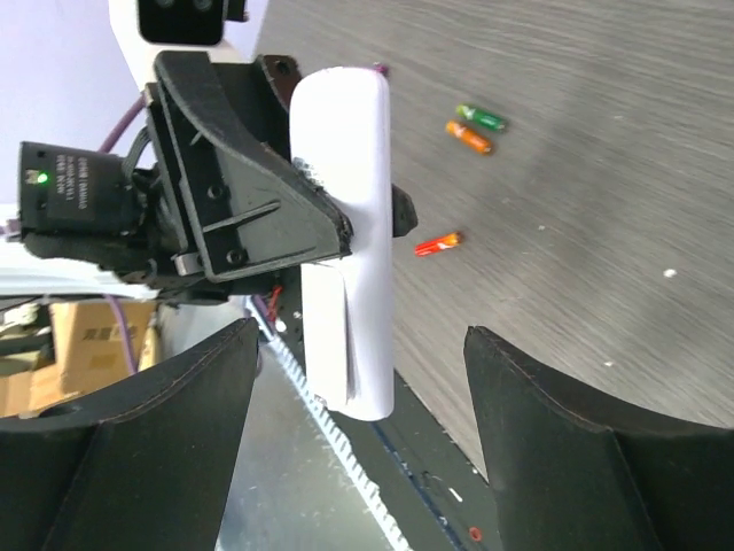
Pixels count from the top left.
Let me know whether the point at 526,235 is farther from the camera than 12 centimeters.
Yes.

What distance is the point at 579,201 from the camera at?
Around 27.9 centimeters.

Next: the point at 106,155 or the point at 259,198, which is closer to the camera?
The point at 259,198.

Work out how far the point at 234,505 is from the camera's viewpoint.
Around 63.0 centimeters.

Say how far the point at 106,155 is from the point at 579,201.
Around 28.1 centimeters.

What's the depth of the point at 715,356 in this frame?
Around 22.6 centimeters.

How far off is the point at 604,443 from whoever took this picture?
Around 6.2 centimeters.

Any idea how far the point at 604,443 is from the point at 259,198?
Around 15.0 centimeters.

